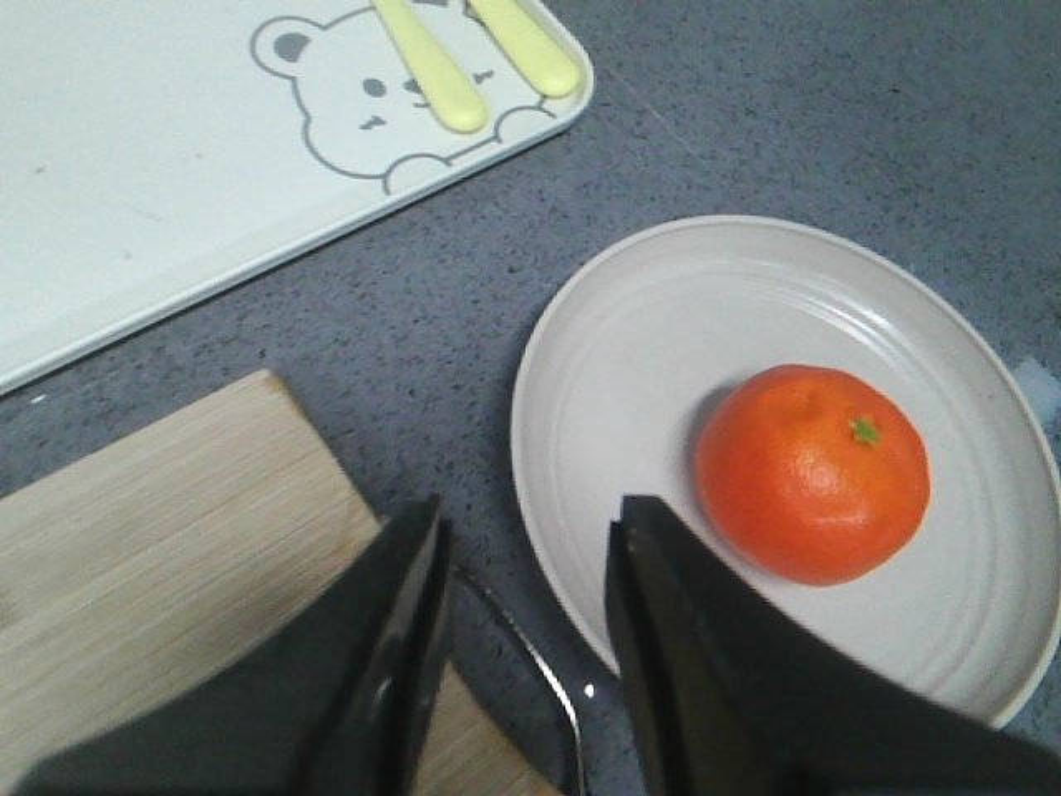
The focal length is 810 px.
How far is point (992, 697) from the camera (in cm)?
26.4
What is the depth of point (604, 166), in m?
0.357
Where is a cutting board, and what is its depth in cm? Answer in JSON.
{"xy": [163, 554], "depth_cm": 23.6}
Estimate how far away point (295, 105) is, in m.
0.336
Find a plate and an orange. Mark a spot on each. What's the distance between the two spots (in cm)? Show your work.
Plate: at (690, 305), depth ≈ 32.6 cm
Orange: at (808, 463), depth ≈ 24.6 cm
Gap in the image plane ≈ 5.7 cm
Depth gap = 32.6 - 24.6 = 8.0 cm
Straight-line distance = sqrt(gap in the image plane^2 + depth gap^2) = sqrt(5.7^2 + 8.0^2) = 9.8 cm
